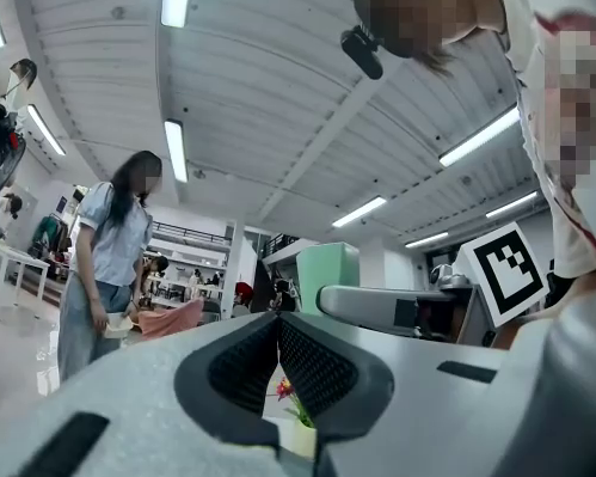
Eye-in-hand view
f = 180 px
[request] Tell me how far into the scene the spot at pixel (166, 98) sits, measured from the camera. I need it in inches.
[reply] 53.1 inches
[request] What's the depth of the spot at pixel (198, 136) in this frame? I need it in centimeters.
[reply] 204.3 centimeters
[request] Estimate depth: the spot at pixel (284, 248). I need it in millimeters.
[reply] 5402 millimeters
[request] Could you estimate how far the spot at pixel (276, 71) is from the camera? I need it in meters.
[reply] 1.320 meters
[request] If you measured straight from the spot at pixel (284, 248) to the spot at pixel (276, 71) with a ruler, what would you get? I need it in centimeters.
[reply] 450.5 centimeters
